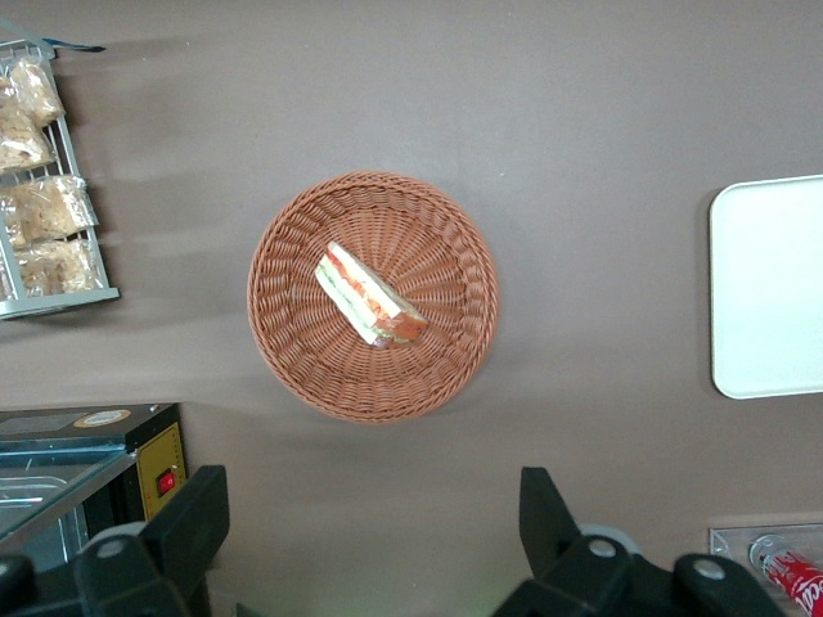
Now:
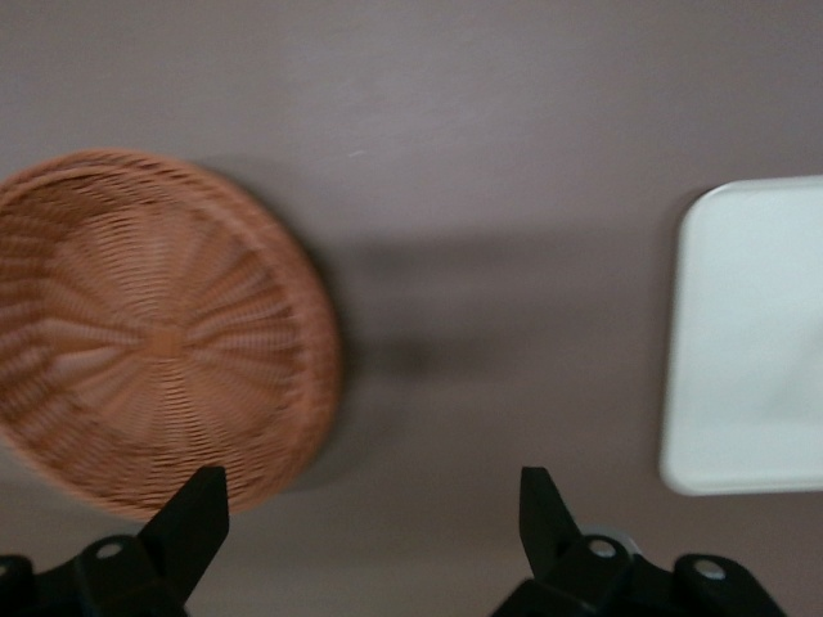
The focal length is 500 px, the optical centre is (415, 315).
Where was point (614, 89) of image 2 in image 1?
[660, 131]
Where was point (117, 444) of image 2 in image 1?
[332, 374]
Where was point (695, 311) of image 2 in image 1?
[723, 269]
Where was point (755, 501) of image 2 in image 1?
[780, 409]
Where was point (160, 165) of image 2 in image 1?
[397, 179]
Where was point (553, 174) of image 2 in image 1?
[625, 183]
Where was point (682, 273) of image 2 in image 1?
[712, 243]
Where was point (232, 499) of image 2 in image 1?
[421, 403]
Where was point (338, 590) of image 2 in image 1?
[478, 494]
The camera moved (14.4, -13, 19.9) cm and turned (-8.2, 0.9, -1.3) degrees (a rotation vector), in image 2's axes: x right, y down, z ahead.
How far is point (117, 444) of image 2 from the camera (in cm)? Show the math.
Match in image 1: (332, 374)
Lens distortion: small
Without the rotation = (332, 374) rotated by (8.2, -0.9, 1.3) degrees = (324, 300)
Shift in x = 324 − 117 = 207 px
Pixels from centre = 324 − 415 = -91 px
Depth = (focal length × move right − pixels from centre × move ahead) / shift = (500 × 14.4 − (-91) × 19.9) / 207 = (7200 − (-1810.9)) / 207 = 9010.9 / 207 = 43.5 cm
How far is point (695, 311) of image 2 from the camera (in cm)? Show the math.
Match in image 1: (723, 269)
Lens distortion: small
Without the rotation = (723, 269) rotated by (8.2, -0.9, 1.3) degrees = (721, 203)
Shift in y = 203 − 311 = -108 px
Pixels from centre = 203 − 315 = -112 px
Depth = (focal length × move down − pixels from centre × move ahead) / shift = (500 × (-13) − (-112) × 19.9) / (-108) = (-6500 − (-2228.8)) / (-108) = -4271.2 / (-108) = 39.5 cm
